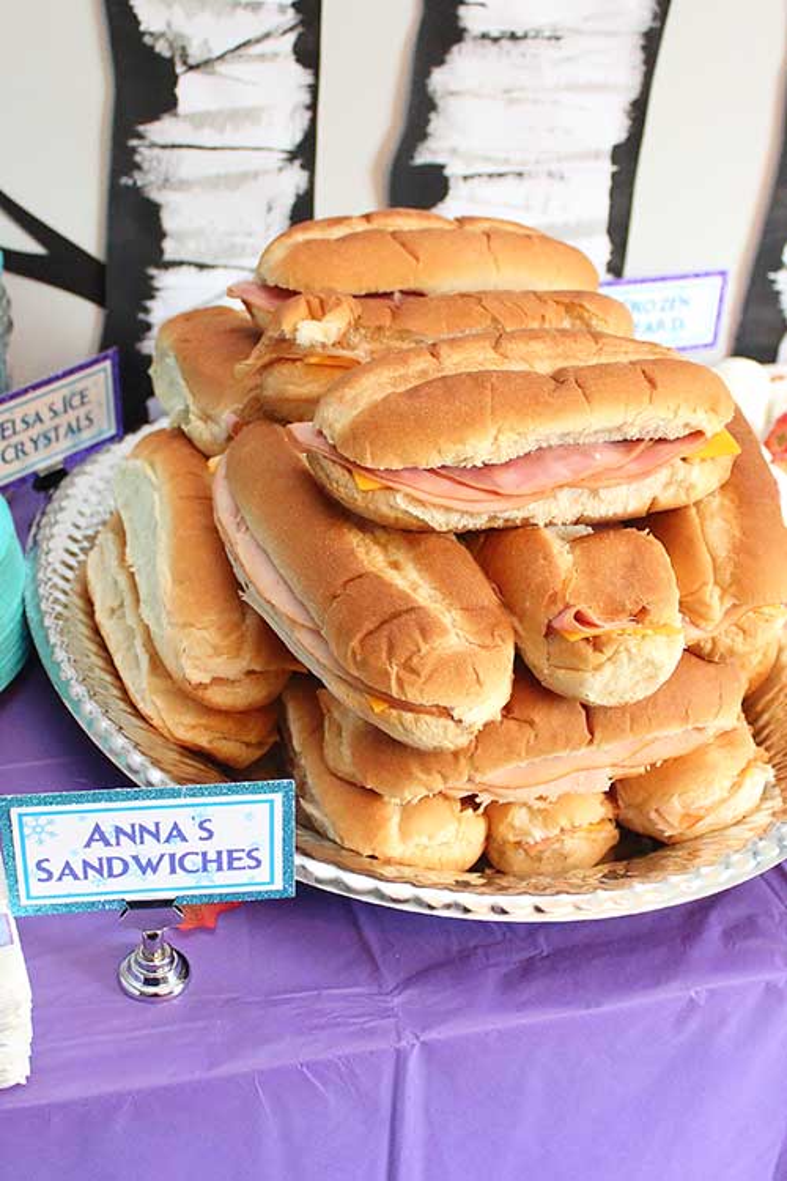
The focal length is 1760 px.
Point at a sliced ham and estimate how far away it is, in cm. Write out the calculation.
Pixel: (518, 470)
Edge pixels: (304, 451), (704, 441)
Apparent size = √((704 - 304)² + (451 - 441)²) = 400 px
True size ≈ 14.2 cm
Depth = focal length · true size / apparent size = 1760 · 14.2 / 400 = 62.5 cm
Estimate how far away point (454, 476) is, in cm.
62.0
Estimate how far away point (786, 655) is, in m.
0.713
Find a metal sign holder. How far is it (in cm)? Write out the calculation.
Pixel: (153, 953)
Edge pixels: (150, 903), (155, 999)
Apparent size = √((155 - 150)² + (999 - 903)²) = 96 px
True size ≈ 3.3 cm
Depth = focal length · true size / apparent size = 1760 · 3.3 / 96 = 60.5 cm
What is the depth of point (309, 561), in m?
0.621
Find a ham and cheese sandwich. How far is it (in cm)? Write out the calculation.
Pixel: (520, 433)
Edge pixels: (296, 440), (727, 421)
Apparent size = √((727 - 296)² + (440 - 421)²) = 431 px
True size ≈ 15.3 cm
Depth = focal length · true size / apparent size = 1760 · 15.3 / 431 = 62.5 cm
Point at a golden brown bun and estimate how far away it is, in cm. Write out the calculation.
Pixel: (537, 509)
Edge pixels: (336, 499), (726, 477)
Apparent size = √((726 - 336)² + (499 - 477)²) = 391 px
True size ≈ 14.0 cm
Depth = focal length · true size / apparent size = 1760 · 14.0 / 391 = 63.0 cm
